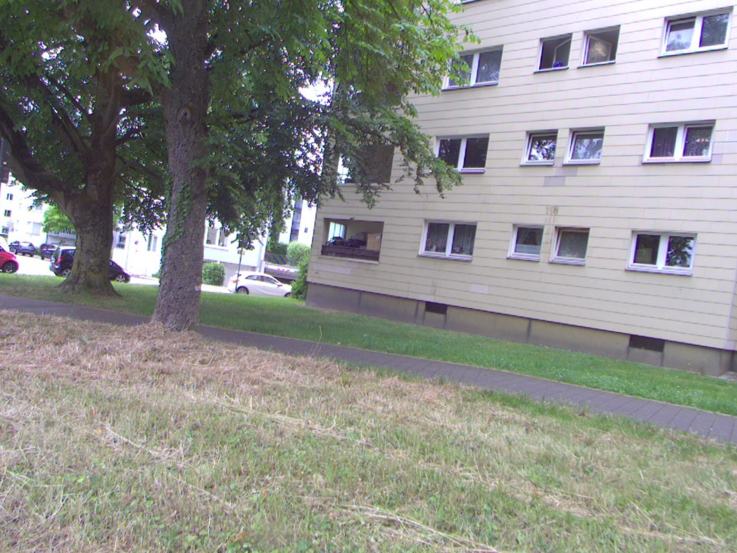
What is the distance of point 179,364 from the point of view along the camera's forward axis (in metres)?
6.19

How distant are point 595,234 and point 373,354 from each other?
27.7 ft

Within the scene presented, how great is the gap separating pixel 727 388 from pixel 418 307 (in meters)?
9.08

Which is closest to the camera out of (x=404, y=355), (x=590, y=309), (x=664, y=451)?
(x=664, y=451)

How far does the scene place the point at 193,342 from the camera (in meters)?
7.48

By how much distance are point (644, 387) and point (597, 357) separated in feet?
15.6

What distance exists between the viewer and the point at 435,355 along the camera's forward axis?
1131 centimetres

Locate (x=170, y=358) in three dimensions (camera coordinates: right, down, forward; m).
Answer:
(-2.26, 0.89, 6.54)

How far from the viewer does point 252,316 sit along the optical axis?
1548 centimetres

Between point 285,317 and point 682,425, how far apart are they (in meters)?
10.8

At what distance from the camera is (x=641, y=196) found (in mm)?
15780

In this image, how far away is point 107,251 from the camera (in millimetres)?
15149

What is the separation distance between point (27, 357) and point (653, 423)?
22.0ft

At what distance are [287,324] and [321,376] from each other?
26.5ft

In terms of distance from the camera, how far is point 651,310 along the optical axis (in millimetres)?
15386

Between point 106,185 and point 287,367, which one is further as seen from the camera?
point 106,185

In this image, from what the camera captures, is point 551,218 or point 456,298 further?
point 456,298

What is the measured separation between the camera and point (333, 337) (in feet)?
39.9

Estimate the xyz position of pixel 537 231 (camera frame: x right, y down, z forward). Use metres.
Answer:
(4.94, -1.25, 18.00)

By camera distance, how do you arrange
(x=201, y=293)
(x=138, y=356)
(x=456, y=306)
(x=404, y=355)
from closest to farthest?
(x=138, y=356) < (x=201, y=293) < (x=404, y=355) < (x=456, y=306)

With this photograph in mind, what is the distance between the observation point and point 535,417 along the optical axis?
670cm

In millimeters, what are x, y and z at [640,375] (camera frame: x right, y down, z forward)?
(5666, 2015, 12897)

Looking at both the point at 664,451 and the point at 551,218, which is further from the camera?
the point at 551,218
